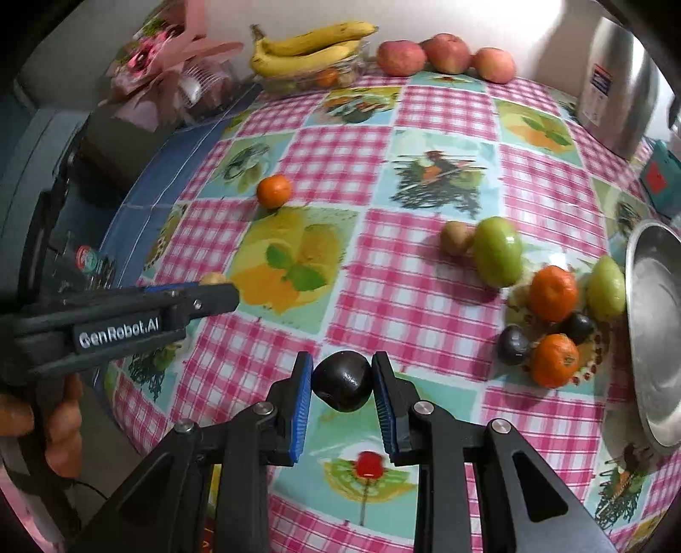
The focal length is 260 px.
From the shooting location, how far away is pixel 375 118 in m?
0.267

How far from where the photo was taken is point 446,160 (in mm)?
222

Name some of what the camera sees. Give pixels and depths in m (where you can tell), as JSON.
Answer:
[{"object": "dark plum", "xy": [343, 386], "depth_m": 0.105}, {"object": "green mango", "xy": [498, 251], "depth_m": 0.147}, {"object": "kiwi", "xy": [454, 238], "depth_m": 0.172}, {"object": "steel bowl", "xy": [656, 332]}]

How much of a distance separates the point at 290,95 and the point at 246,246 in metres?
0.309

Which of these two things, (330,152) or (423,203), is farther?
(330,152)

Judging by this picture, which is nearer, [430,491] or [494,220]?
[430,491]

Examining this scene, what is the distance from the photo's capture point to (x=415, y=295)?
0.187 meters

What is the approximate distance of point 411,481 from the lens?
0.444ft

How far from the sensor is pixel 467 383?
0.155m

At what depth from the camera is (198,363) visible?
0.693 ft

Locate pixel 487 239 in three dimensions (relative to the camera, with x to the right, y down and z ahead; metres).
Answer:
(0.099, -0.036, 0.152)

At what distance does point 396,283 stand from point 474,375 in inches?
3.51

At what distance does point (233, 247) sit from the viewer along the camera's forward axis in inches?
9.86

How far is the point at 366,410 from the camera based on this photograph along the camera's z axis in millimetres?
165

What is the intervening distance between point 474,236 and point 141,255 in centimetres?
41.5

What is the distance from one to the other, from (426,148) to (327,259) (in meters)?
0.160

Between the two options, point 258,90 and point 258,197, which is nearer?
point 258,197

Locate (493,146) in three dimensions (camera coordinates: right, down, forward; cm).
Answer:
(16.7, -15.8, 21.4)
